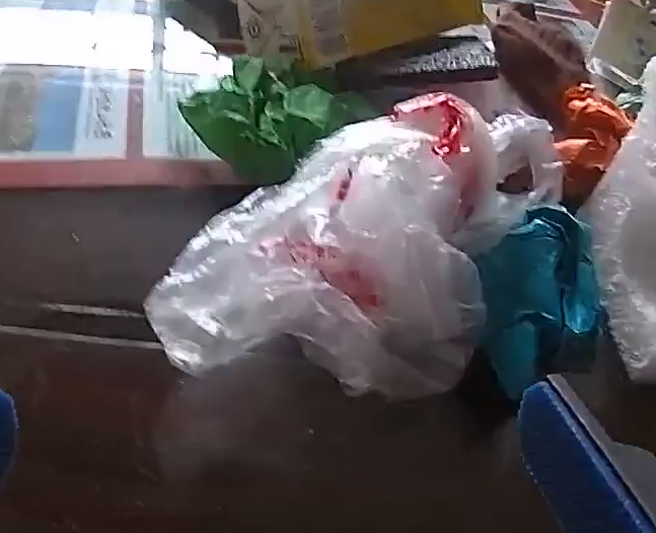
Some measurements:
**Question:** Which one is deeper in the image, the point at column 84, row 432 or the point at column 193, row 366? Tell me briefly.
**Answer:** That would be the point at column 84, row 432.

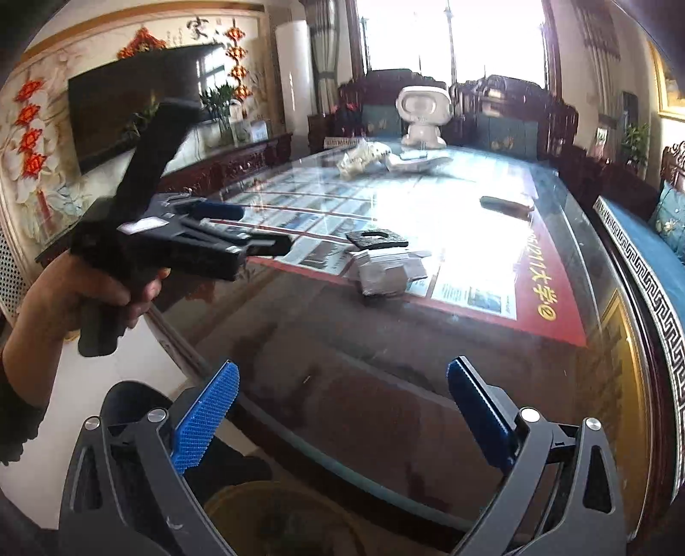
**Question:** Which one is deeper in the image, the point at column 436, row 257 or the point at column 292, row 334? Tell me briefly.
**Answer:** That would be the point at column 436, row 257.

